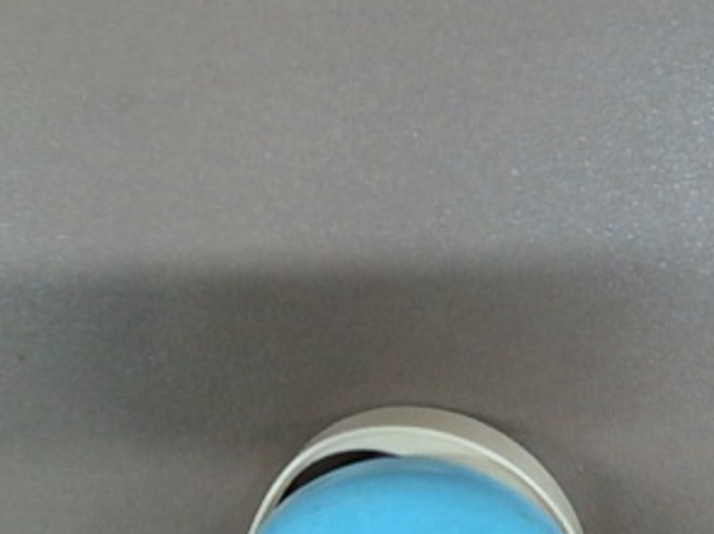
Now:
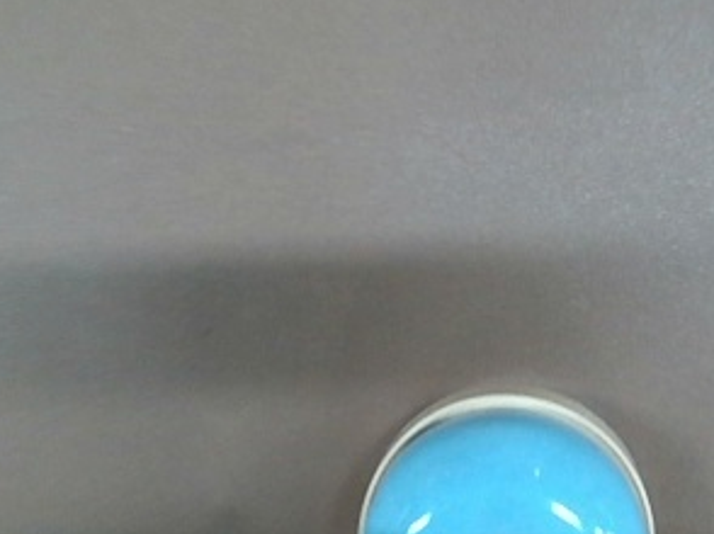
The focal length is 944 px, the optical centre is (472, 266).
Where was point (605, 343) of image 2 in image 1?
[546, 368]
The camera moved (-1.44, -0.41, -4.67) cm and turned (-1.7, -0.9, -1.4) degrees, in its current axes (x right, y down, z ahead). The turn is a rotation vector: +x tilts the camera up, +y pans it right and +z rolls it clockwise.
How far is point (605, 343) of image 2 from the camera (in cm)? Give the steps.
Same point in image 1: (546, 368)
Lens distortion: small
With the camera's turn undone = (546, 368) rotated by (1.7, 0.9, 1.4) degrees = (559, 342)
Disparity in x = 559 - 605 = -46 px
Pixels from centre = 559 - 472 = 87 px
Depth = (focal length * move right - pixels from centre * move ahead) / disparity = (944 * (-1.44) - 87 * (-4.67)) / (-46) = (-1359.36 - (-406.29)) / (-46) = -953.07 / (-46) = 20.7 cm
